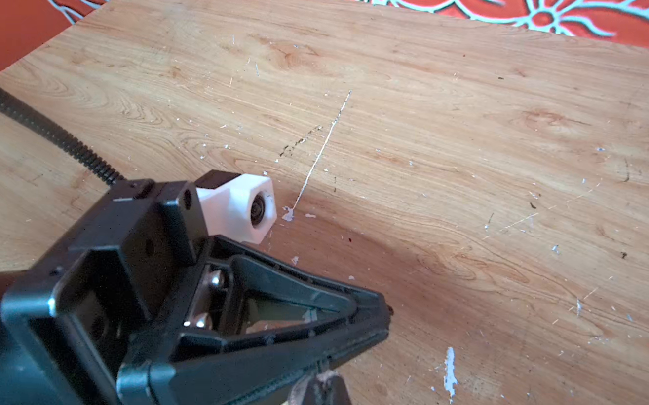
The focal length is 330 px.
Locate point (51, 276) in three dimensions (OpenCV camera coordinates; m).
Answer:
(-0.070, 0.018, 0.084)

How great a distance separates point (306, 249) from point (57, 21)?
66.9cm

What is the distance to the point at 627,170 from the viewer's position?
29.3cm

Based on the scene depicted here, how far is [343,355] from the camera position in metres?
0.119

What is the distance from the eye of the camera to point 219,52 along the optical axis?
0.480 m

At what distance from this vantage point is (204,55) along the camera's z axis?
0.483 metres

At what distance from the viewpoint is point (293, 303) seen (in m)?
0.141

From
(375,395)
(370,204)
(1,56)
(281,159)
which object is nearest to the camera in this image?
(375,395)

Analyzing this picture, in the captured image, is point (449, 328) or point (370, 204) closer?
point (449, 328)

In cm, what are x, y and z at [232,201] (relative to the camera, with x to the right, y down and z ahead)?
(-5.3, 0.0, 19.1)

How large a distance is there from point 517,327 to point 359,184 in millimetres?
168

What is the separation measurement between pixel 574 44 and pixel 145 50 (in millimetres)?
585

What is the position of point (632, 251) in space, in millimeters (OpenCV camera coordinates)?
(236, 35, 253)

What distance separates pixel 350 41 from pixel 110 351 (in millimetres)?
449

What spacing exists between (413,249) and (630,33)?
15.39 inches

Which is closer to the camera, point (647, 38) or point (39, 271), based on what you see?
point (39, 271)

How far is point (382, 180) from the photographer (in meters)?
0.319

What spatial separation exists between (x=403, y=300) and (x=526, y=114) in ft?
0.771

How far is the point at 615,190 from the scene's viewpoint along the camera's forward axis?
0.930ft

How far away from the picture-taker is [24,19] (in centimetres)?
57.0

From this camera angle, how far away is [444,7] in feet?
1.597

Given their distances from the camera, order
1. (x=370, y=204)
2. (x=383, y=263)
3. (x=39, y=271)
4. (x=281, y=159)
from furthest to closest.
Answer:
(x=281, y=159) → (x=370, y=204) → (x=383, y=263) → (x=39, y=271)

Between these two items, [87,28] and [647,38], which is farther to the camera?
[87,28]
